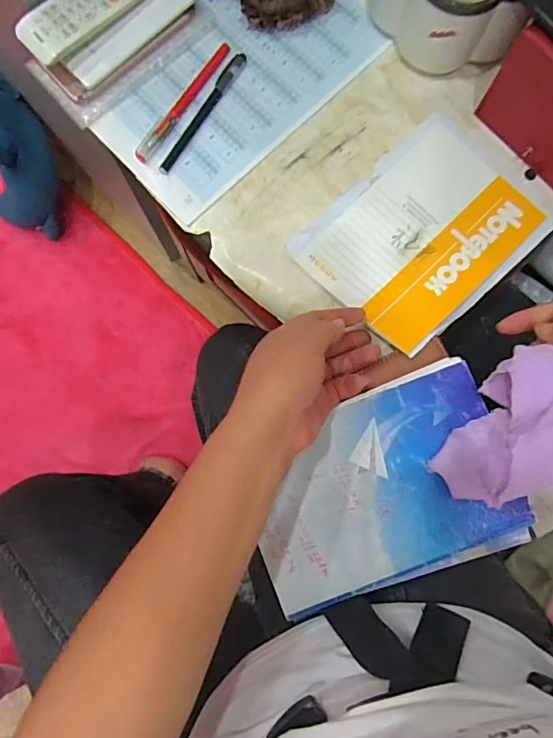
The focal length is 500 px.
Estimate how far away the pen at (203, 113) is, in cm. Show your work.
Edge pixels: (244, 53), (160, 171)
Real size across the view ≈ 13.8 cm
Size in pixels = √((244 - 160)² + (171 - 53)²) = 145 px
Depth = focal length × real size / size in pixels = 500 × 13.8 / 145 = 47.6 cm
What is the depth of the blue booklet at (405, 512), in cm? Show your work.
Edge pixels: (278, 599), (527, 500)
Real size across the view ≈ 21.3 cm
Size in pixels = √((527 - 278)² + (599 - 500)²) = 268 px
Depth = focal length × real size / size in pixels = 500 × 21.3 / 268 = 39.7 cm
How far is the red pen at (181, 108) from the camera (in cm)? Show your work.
Edge pixels: (228, 44), (138, 160)
Real size across the view ≈ 14.0 cm
Size in pixels = √((228 - 138)² + (160 - 44)²) = 147 px
Depth = focal length × real size / size in pixels = 500 × 14.0 / 147 = 47.6 cm
